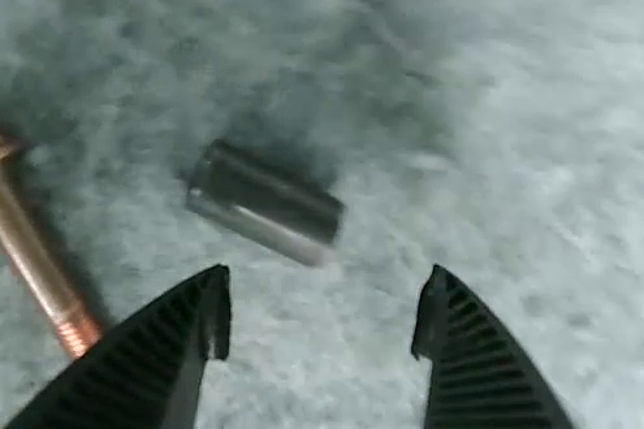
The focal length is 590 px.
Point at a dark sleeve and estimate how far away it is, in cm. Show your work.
Pixel: (266, 206)
Endpoints: (194, 169), (337, 235)
Size in pixels = √((337 - 194)² + (235 - 169)²) = 157 px
True size ≈ 3.7 cm
Distance = focal length · true size / size in pixels = 590 · 3.7 / 157 = 13.9 cm
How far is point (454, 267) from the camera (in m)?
0.158
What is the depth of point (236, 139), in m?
0.143
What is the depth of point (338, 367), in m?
0.155
